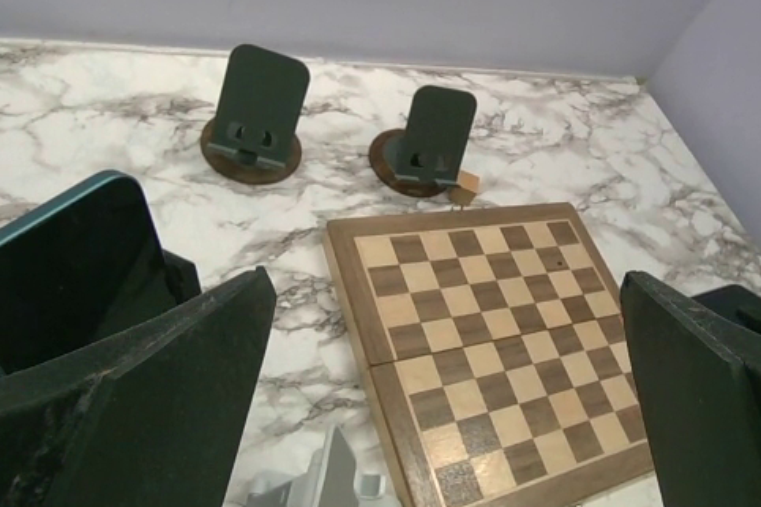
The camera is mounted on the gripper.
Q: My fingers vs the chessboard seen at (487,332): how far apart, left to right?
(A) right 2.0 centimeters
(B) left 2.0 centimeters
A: (A)
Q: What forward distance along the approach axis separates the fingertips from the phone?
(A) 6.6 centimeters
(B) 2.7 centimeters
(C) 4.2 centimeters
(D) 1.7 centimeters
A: (C)
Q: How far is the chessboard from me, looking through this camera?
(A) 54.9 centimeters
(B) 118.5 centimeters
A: (A)
